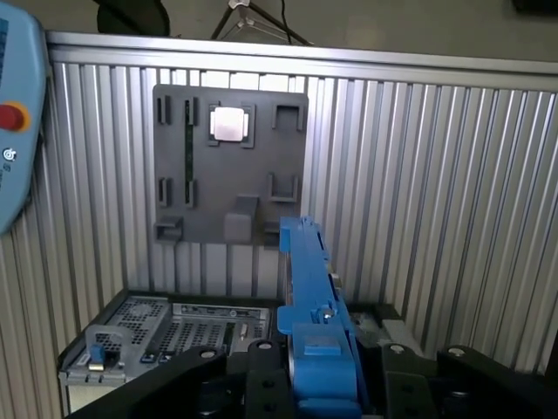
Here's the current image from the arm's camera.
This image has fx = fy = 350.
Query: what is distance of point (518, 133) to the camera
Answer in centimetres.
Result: 48.6 cm
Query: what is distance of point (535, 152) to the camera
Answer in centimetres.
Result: 48.9 cm
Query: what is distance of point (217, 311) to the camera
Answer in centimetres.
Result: 51.0 cm
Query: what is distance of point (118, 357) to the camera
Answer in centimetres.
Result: 38.6 cm
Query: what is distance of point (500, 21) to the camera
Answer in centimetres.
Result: 118.7 cm
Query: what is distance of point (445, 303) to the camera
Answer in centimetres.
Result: 53.8 cm
